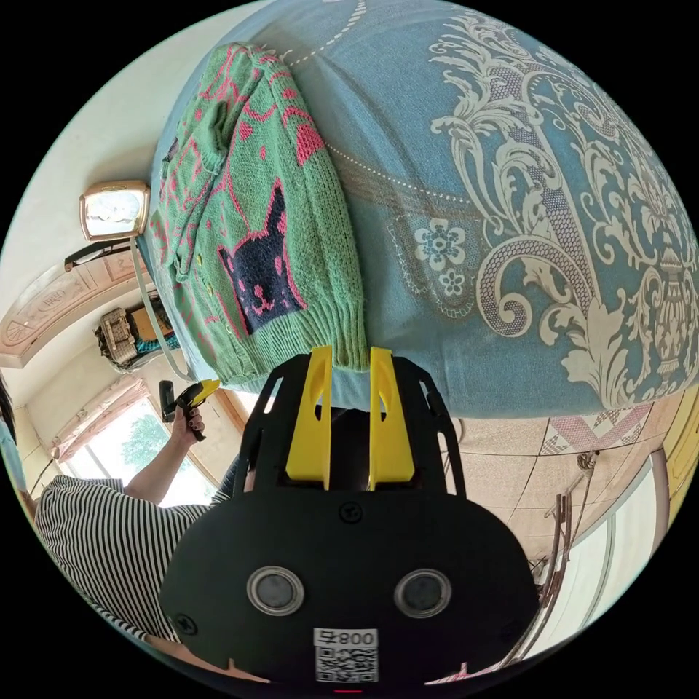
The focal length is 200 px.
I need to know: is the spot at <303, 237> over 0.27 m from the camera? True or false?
false
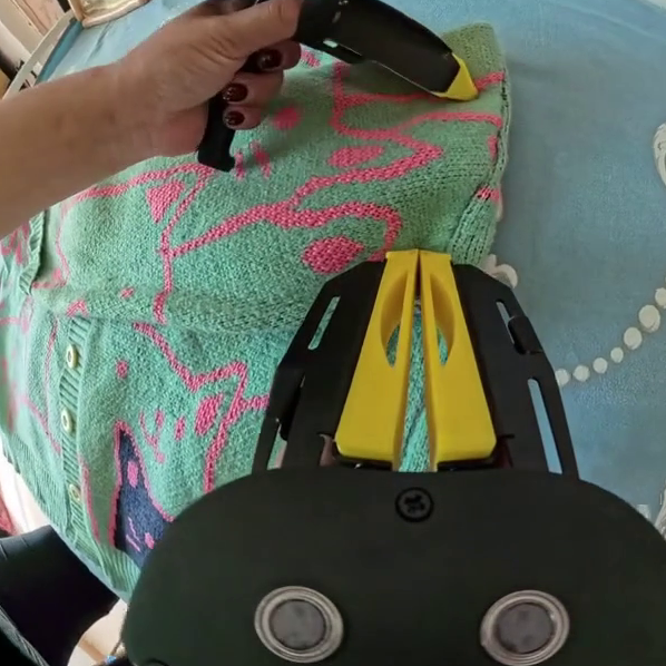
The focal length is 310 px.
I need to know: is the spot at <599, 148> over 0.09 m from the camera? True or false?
true
